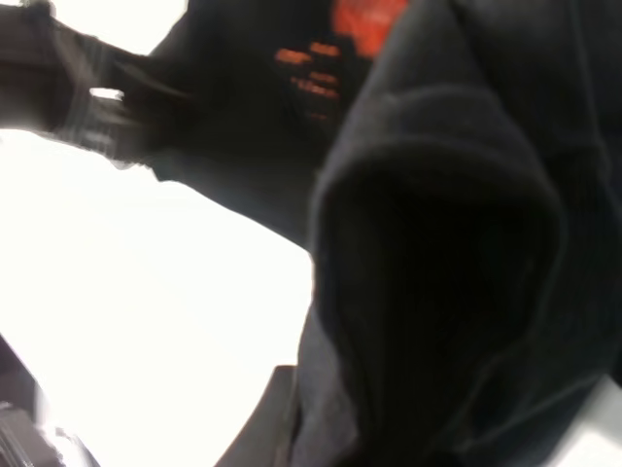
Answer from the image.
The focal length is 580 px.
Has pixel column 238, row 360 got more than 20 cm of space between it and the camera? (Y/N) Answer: Y
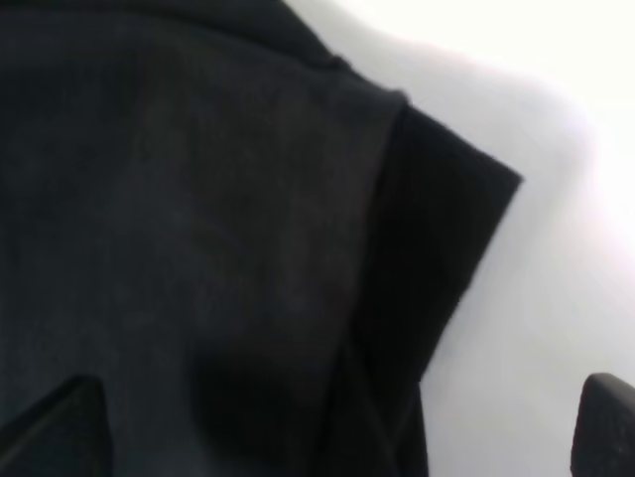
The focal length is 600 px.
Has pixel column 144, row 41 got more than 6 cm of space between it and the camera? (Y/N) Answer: Y
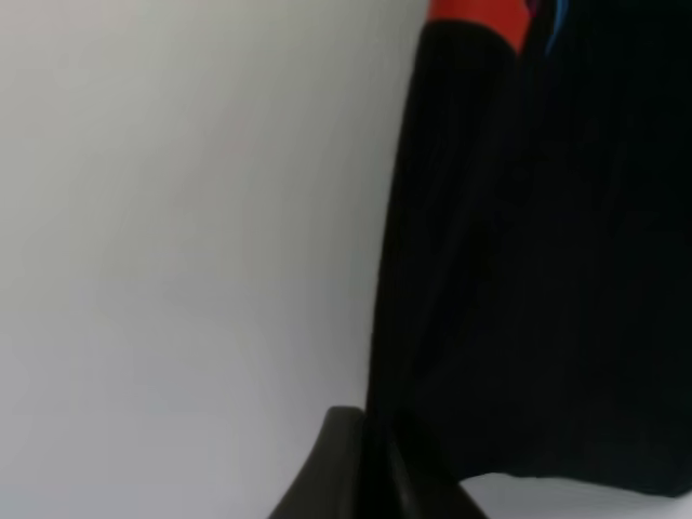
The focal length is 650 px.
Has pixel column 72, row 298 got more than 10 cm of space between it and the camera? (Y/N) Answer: Y
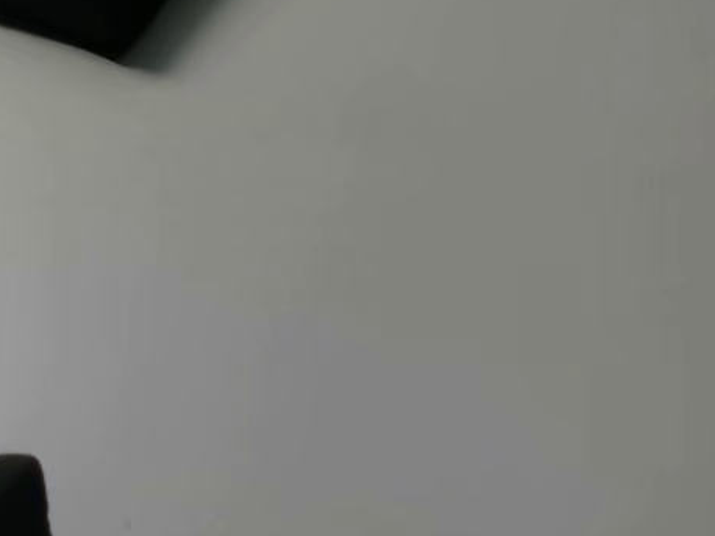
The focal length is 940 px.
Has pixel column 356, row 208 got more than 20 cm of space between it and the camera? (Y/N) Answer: Y
